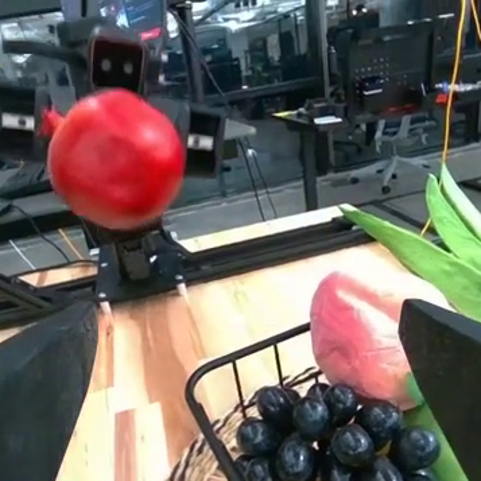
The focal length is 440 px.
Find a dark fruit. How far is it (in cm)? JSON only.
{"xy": [355, 452], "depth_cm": 18.2}
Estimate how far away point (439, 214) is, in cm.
25.4
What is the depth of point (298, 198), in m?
3.375
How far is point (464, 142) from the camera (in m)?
3.584
